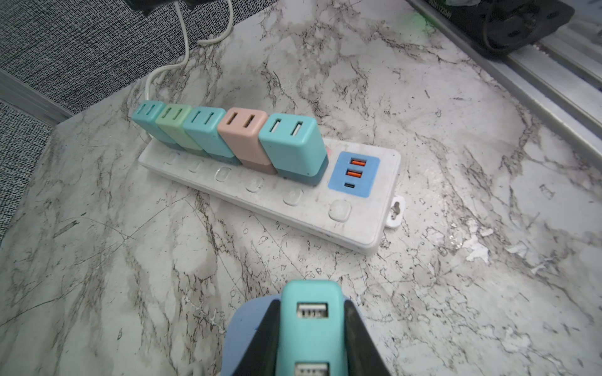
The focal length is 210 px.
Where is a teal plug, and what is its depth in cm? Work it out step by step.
Pixel: (312, 353)
Opposite edges: (279, 328), (344, 328)
Size in the image = 344 - 279 = 65 px
Actual size: about 2.2 cm
Distance = focal length * actual size / size in the image = 210 * 2.2 / 65 = 7.1 cm
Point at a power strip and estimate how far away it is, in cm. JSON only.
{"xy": [306, 206], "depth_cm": 16.4}
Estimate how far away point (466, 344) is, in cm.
12.9
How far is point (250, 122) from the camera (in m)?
0.153
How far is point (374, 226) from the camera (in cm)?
14.4
